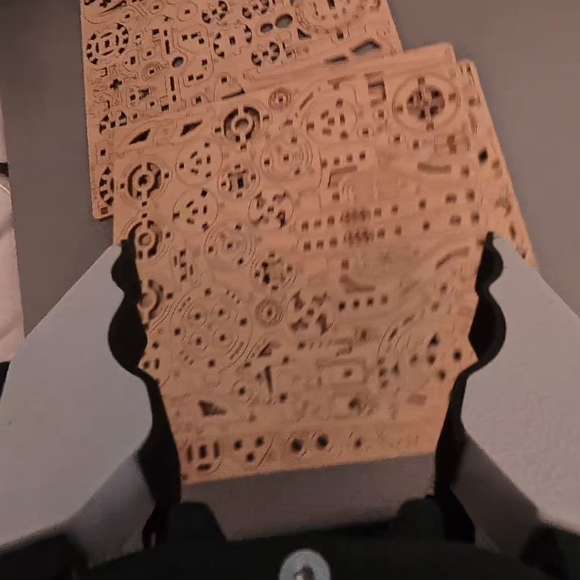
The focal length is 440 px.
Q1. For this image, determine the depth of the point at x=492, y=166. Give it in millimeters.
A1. 189 mm

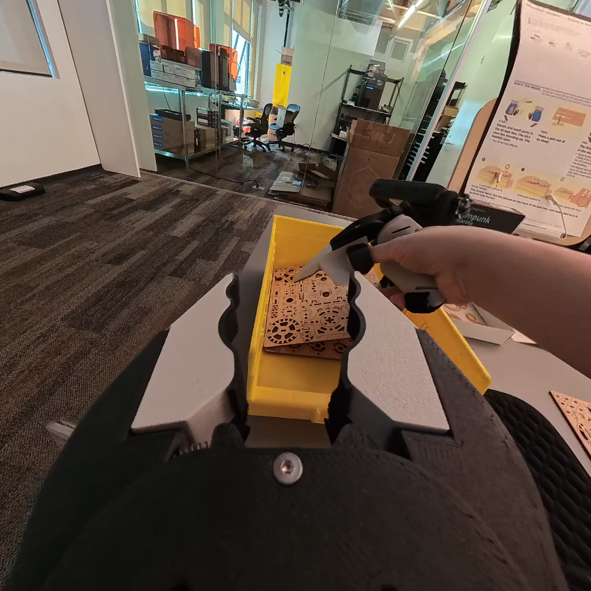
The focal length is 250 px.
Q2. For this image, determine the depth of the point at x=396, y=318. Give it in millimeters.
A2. 96 mm

